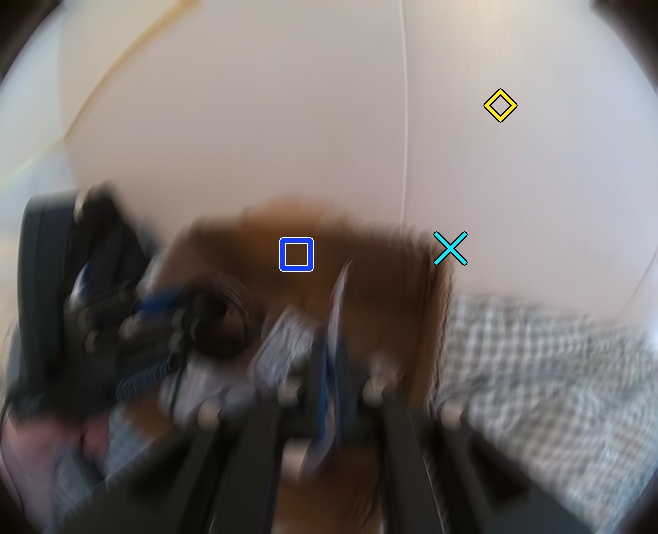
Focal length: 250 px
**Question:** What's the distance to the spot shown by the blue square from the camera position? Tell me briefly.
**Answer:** 0.241 m, roughly.

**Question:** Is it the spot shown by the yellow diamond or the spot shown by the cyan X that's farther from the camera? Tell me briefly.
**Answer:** the spot shown by the cyan X

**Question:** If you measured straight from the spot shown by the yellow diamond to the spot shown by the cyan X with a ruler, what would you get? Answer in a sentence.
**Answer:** I'd say 0.170 m.

